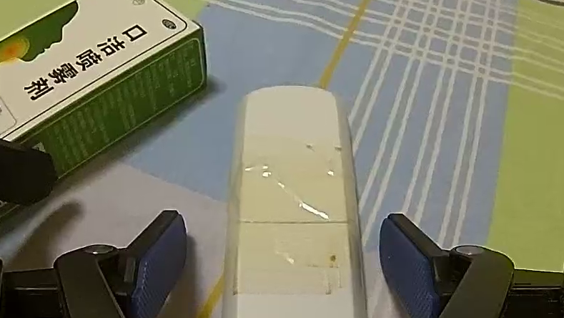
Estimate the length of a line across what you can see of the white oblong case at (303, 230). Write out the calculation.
Physical size ≈ 3.5 cm
Endpoints: (229, 230), (360, 230)
Apparent size = 360 - 229 = 131 px
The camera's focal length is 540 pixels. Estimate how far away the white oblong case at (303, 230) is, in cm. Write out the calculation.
Depth = focal length × physical size / apparent size = 540 × 3.5 / 131 = 14.4 cm
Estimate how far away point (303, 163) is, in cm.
15.3
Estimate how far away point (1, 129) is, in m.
0.155
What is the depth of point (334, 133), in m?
0.166
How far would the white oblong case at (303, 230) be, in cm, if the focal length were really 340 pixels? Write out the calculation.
Depth = focal length × physical size / apparent size = 340 × 3.5 / 131 = 9.1 cm
